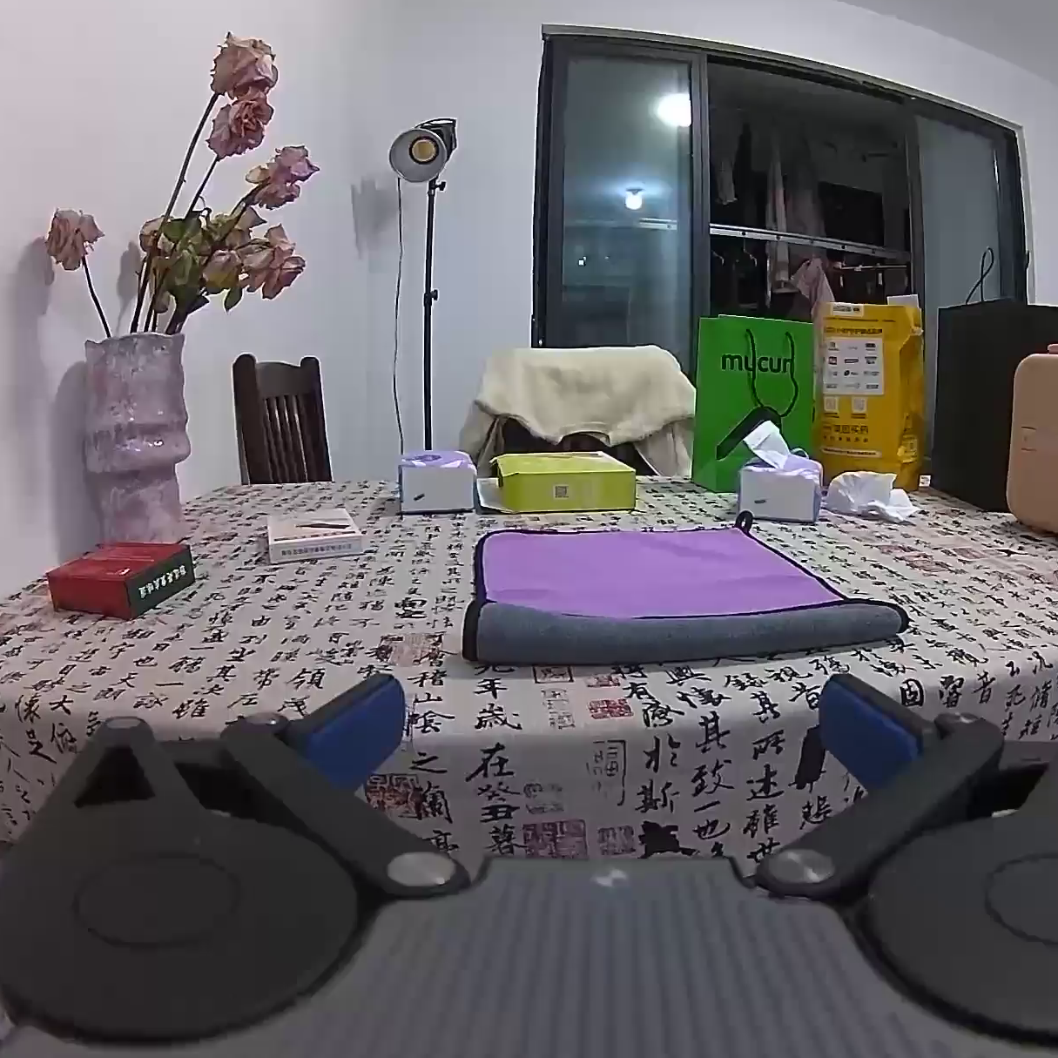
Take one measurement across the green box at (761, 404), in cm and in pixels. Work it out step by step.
Actual span: about 18.9 cm
Endpoints: (696, 402), (812, 406)
Apparent span = sqrt((812 - 696)^2 + (406 - 402)^2) = 116 px
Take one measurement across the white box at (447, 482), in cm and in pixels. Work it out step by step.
Actual span: about 9.9 cm
Endpoints: (399, 482), (475, 482)
Apparent span = 475 - 399 = 76 px
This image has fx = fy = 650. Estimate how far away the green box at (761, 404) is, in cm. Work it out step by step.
Distance from the camera = focal length * actual span / apparent span = 650 * 18.9 / 116 = 105.9 cm
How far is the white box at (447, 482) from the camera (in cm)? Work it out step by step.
Distance from the camera = focal length * actual span / apparent span = 650 * 9.9 / 76 = 84.7 cm
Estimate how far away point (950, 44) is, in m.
2.294
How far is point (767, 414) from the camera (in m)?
1.002
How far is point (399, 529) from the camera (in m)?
0.741
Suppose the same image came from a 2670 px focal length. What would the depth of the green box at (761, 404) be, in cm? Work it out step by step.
Distance from the camera = focal length * actual span / apparent span = 2670 * 18.9 / 116 = 435.0 cm
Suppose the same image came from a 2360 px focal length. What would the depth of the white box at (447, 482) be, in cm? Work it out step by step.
Distance from the camera = focal length * actual span / apparent span = 2360 * 9.9 / 76 = 307.4 cm
